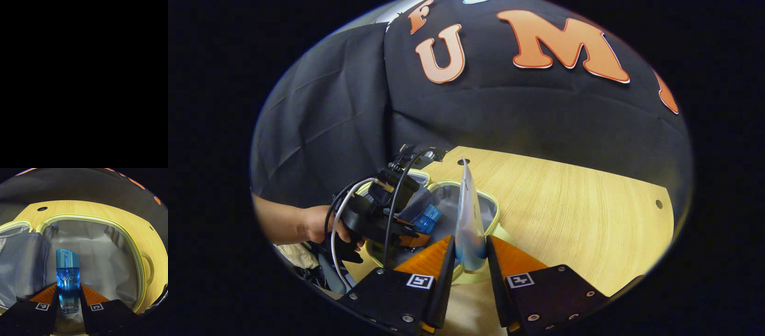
Along the camera's viewing axis, the blue bottle located at (68, 280) is 11 cm out.
In this image, the table located at (84, 207) is behind the surface at (108, 273) by roughly 16 cm.
The camera depth at the surface at (28, 231) is 14 cm.
Of the pair the surface at (117, 263) and the surface at (93, 294), the one farther out is the surface at (117, 263).
The camera depth at the surface at (93, 208) is 35 cm.
Relative to the camera, the surface at (35, 217) sits at a depth of 25 cm.
